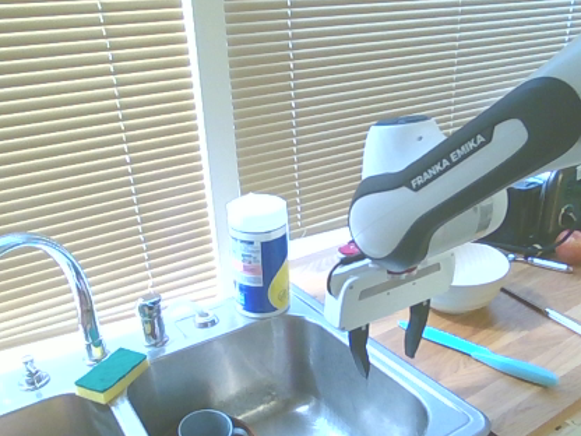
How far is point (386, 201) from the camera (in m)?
0.529
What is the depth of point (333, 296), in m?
0.687
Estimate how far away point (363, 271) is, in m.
0.683
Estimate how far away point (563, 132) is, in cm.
40.5
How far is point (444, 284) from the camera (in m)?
0.768
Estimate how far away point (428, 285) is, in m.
0.751
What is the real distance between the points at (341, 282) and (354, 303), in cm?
3.5
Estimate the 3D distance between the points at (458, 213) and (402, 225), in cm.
5.5
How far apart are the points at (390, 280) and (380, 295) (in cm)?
2.4
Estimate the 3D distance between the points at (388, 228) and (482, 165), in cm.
11.0
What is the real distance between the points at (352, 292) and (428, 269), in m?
0.128
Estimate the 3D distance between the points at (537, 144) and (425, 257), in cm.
16.9
